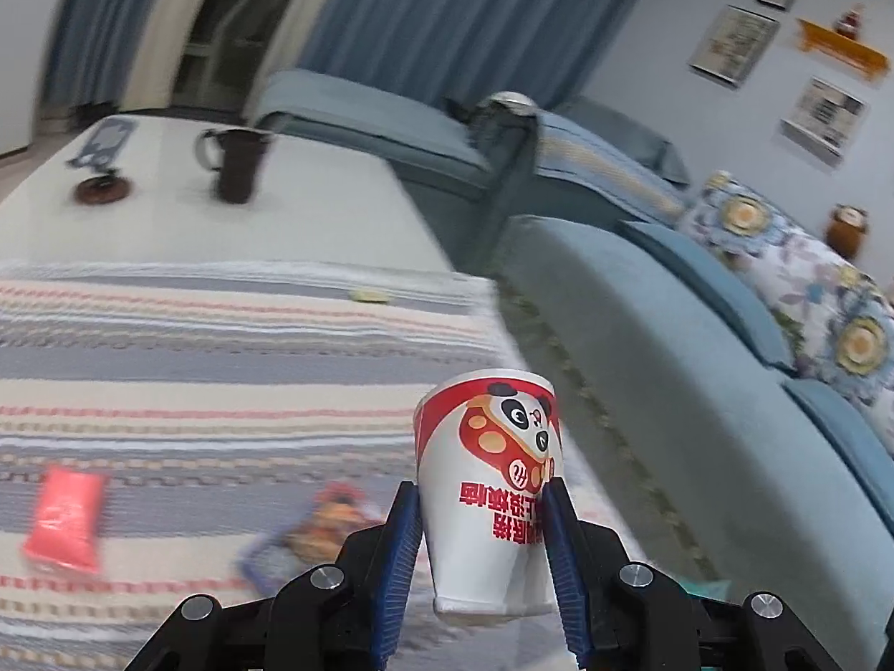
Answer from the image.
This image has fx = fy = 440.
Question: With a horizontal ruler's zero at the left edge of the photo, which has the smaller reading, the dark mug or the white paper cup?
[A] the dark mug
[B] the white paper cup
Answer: [A] the dark mug

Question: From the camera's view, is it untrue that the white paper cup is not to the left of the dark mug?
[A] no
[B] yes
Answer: [A] no

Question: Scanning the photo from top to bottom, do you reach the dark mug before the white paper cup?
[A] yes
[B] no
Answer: [A] yes

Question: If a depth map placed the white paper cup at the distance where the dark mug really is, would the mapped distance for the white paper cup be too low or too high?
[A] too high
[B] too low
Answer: [A] too high

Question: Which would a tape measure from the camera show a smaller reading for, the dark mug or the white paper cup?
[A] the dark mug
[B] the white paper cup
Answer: [B] the white paper cup

